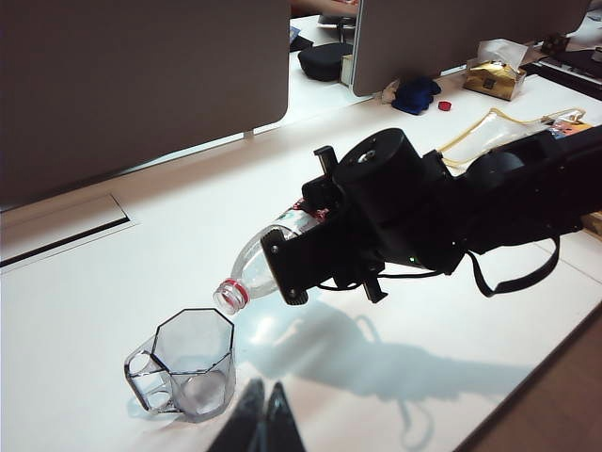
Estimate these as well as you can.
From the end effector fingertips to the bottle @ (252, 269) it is 33.0 centimeters.
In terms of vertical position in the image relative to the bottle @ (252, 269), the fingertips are further down.
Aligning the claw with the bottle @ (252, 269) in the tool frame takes 4.9 centimeters left and 16.2 centimeters down.
